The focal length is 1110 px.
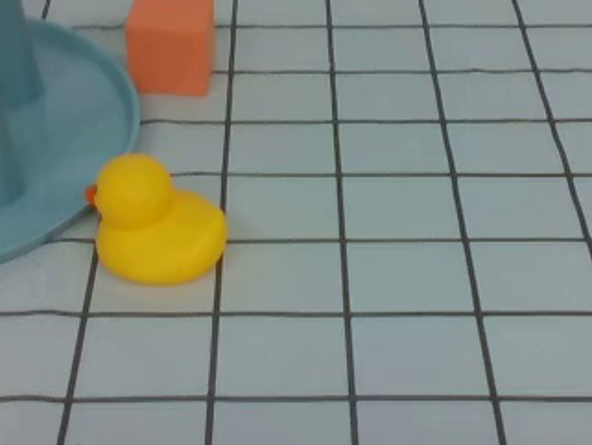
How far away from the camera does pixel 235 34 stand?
489 mm

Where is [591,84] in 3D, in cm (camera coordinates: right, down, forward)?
(12.4, -5.8, 47.1)

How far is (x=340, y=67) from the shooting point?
0.47 m

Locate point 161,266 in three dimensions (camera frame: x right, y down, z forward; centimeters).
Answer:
(-4.5, 1.5, 37.2)

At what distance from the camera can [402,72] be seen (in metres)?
0.47

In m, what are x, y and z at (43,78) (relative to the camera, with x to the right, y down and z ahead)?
(-0.103, -0.059, 0.452)

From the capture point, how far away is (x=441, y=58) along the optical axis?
48.1cm

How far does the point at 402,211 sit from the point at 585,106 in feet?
0.34

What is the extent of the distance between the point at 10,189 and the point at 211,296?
8.4 centimetres

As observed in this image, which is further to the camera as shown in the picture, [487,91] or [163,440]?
[487,91]

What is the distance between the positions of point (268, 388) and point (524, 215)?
125 millimetres

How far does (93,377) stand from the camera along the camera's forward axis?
0.35 m

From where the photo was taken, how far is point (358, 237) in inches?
15.73

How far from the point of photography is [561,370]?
1.179ft

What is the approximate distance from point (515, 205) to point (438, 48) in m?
0.10

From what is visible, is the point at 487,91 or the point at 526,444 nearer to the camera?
the point at 526,444

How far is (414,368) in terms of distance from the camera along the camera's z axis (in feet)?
1.17

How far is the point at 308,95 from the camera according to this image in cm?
45.8

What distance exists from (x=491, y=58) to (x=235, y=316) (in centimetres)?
18.4

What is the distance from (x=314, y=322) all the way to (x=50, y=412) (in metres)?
0.09
